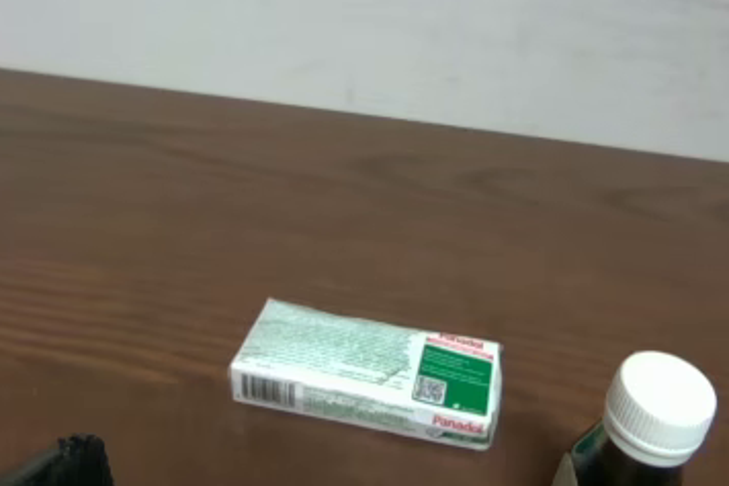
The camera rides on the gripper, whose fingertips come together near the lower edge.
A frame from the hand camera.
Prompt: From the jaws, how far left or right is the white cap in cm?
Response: right by 7.2 centimeters

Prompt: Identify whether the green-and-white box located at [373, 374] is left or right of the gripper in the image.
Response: left

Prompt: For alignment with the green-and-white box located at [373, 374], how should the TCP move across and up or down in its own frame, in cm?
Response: left by 1.8 centimeters, then down by 12.1 centimeters

